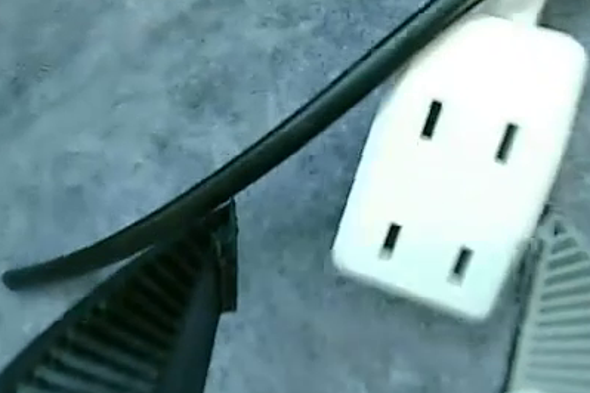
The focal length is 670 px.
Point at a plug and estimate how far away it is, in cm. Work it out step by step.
Pixel: (465, 145)
Opposite edges: (410, 297), (510, 21)
Apparent size = sqrt((510 - 410)^2 + (297 - 21)^2) = 294 px
Physical size: about 4.8 cm
Depth = focal length * physical size / apparent size = 670 * 4.8 / 294 = 10.9 cm
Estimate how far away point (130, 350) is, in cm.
8.9
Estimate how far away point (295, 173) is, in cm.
13.6
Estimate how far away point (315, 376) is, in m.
0.148
